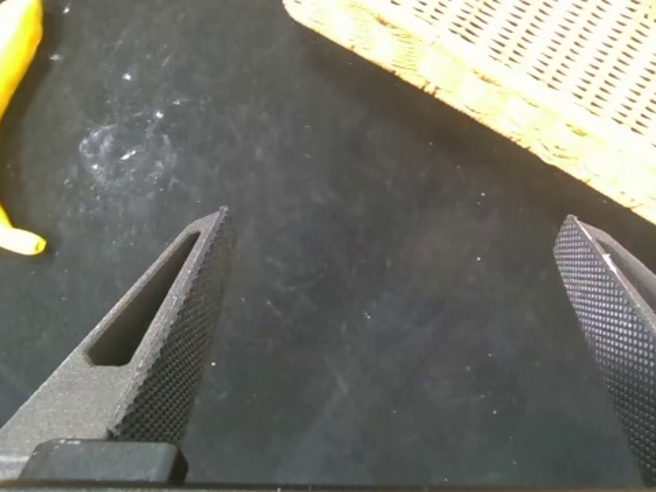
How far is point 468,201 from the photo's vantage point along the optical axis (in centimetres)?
27.1

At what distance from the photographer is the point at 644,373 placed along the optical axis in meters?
0.08

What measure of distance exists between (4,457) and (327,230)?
227mm

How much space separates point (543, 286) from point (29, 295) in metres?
0.35

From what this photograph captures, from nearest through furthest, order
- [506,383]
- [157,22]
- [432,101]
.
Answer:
[506,383] < [432,101] < [157,22]

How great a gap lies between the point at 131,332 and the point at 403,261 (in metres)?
0.20

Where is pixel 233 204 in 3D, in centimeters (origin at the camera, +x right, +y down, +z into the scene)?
(-6.3, -2.8, 30.4)

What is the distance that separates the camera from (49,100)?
0.34m

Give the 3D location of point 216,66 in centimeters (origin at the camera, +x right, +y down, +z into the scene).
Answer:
(-7.7, -12.5, 31.7)

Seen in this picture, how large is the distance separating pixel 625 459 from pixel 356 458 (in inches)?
6.10

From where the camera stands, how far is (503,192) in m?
0.27

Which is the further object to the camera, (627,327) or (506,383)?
(506,383)

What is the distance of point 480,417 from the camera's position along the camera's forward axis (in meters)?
0.26

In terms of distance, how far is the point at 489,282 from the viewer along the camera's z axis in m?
0.26

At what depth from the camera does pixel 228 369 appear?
291mm

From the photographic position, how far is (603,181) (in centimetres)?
24.2

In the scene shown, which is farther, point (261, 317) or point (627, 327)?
point (261, 317)

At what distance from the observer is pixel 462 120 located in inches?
10.89

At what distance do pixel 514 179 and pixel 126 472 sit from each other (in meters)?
0.26

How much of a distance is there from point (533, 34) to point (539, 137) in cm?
7.6

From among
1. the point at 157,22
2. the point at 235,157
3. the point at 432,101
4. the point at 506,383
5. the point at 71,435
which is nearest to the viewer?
the point at 71,435

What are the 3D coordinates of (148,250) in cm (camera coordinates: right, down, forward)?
(-12.2, 0.3, 31.3)

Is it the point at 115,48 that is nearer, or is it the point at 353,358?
the point at 353,358
